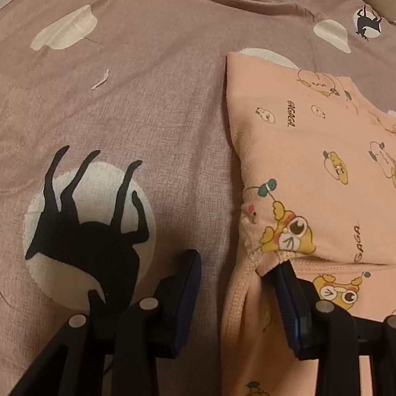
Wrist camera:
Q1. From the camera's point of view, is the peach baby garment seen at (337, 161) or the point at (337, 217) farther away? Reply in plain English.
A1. Between the point at (337, 217) and the peach baby garment seen at (337, 161), the one lying at greater depth is the peach baby garment seen at (337, 161).

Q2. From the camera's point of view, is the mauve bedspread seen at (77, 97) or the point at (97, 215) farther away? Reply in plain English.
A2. Between the point at (97, 215) and the mauve bedspread seen at (77, 97), the one lying at greater depth is the mauve bedspread seen at (77, 97).

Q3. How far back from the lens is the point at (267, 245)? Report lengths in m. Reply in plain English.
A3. The point at (267, 245) has a depth from the camera of 0.101 m.

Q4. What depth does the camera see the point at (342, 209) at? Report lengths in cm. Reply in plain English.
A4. In this image, the depth of the point at (342, 209) is roughly 11.4 cm.

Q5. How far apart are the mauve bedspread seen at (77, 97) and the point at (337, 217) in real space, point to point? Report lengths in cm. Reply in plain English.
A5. The Euclidean distance from the mauve bedspread seen at (77, 97) to the point at (337, 217) measures 16.3 cm.

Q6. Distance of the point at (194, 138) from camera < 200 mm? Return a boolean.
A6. true

